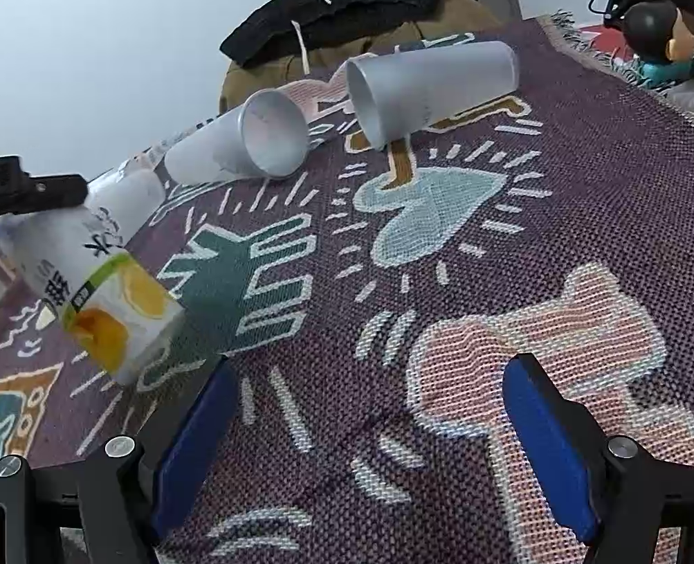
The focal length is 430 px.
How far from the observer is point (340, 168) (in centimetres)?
37.0

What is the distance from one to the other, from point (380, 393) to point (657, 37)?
341mm

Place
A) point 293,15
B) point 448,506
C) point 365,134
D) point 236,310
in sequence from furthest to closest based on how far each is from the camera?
1. point 293,15
2. point 365,134
3. point 236,310
4. point 448,506

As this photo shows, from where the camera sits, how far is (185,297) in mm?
312

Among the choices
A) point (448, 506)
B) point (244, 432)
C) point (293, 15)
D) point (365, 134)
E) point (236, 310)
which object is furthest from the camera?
point (293, 15)

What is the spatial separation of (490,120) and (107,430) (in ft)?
1.253

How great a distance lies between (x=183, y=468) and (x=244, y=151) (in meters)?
0.322

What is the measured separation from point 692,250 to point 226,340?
27.2cm

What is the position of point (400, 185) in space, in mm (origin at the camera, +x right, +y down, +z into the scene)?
(40, -72, 311)

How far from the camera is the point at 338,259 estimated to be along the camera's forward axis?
0.902 feet

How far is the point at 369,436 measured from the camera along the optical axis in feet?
0.581

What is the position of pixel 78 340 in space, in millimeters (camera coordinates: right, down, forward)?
(-151, 35, 205)

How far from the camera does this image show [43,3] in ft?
4.287

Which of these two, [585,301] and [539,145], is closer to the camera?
[585,301]

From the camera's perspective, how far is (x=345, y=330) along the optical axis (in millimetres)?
221

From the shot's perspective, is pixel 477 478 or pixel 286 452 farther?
pixel 286 452

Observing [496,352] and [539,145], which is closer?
[496,352]

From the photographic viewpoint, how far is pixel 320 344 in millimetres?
220

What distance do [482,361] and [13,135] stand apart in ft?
8.642

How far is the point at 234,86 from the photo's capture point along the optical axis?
74.7cm

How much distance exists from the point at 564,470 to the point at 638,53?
362 millimetres

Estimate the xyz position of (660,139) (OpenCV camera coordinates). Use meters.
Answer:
(0.218, -0.095, 0.226)

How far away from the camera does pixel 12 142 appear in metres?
1.773
